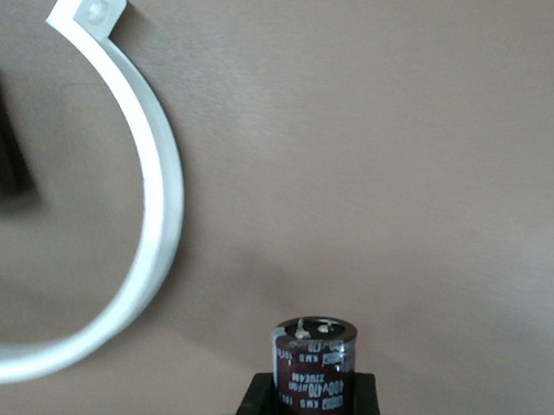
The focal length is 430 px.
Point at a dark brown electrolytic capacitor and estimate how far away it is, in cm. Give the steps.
Pixel: (314, 369)
Edge pixels: (275, 392), (354, 392)
Apparent size = 354 - 275 = 79 px
Physical size: about 2.7 cm
Distance from the camera = focal length * physical size / apparent size = 430 * 2.7 / 79 = 14.7 cm
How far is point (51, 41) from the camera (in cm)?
18.1
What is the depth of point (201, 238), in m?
0.194
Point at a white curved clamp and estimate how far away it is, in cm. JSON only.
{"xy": [149, 204], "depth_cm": 16.7}
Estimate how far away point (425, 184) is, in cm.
19.2
